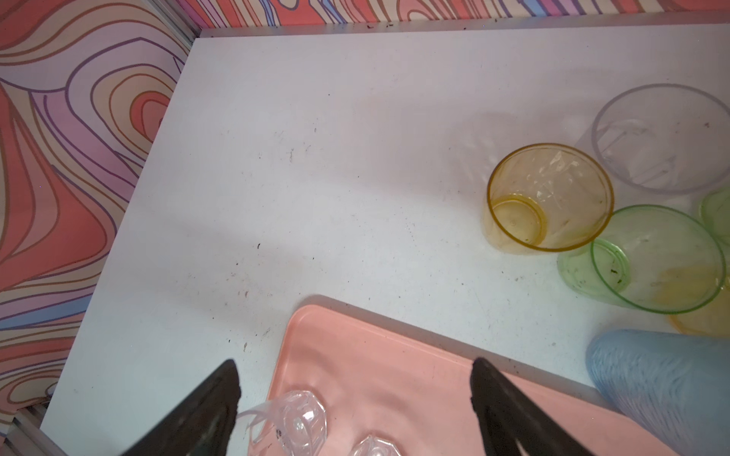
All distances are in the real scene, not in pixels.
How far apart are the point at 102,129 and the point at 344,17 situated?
472 mm

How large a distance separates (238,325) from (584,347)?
1.296ft

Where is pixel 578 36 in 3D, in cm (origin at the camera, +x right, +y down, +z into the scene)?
(27.7, -21.9, 31.3)

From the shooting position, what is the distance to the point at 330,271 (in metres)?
0.333

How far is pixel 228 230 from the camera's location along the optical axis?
393 mm

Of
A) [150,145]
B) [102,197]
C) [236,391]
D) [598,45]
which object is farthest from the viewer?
[150,145]

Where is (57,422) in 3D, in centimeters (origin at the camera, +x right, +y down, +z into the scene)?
(-46.8, 28.9, 40.4)

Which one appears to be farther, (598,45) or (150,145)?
(150,145)

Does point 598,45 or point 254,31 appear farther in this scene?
point 254,31

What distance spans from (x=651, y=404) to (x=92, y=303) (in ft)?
2.271

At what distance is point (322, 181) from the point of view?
1.202ft

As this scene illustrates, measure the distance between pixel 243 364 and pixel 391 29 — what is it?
0.513 m

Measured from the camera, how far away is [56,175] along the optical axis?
0.422m

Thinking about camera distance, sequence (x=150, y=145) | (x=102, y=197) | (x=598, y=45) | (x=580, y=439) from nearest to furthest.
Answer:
(x=580, y=439) → (x=598, y=45) → (x=102, y=197) → (x=150, y=145)

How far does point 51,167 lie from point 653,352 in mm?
746

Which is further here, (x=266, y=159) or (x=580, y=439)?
(x=266, y=159)

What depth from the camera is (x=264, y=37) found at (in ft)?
1.538

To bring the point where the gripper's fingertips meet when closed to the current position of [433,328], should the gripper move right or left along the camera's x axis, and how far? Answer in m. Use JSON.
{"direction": "right", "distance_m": 0.090}

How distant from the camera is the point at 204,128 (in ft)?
1.503

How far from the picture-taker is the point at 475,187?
0.306 metres

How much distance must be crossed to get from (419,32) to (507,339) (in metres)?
0.398

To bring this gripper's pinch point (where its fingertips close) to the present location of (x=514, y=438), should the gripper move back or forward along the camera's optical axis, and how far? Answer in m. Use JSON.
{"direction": "back", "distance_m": 0.020}

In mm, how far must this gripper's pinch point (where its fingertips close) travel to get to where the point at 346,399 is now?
236

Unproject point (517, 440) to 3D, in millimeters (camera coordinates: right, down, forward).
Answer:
(47, 57, 73)

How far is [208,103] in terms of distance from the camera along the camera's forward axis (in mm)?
470

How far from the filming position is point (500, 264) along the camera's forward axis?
0.280m

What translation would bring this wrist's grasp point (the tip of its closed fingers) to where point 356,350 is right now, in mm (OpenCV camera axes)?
(4, 84, 204)
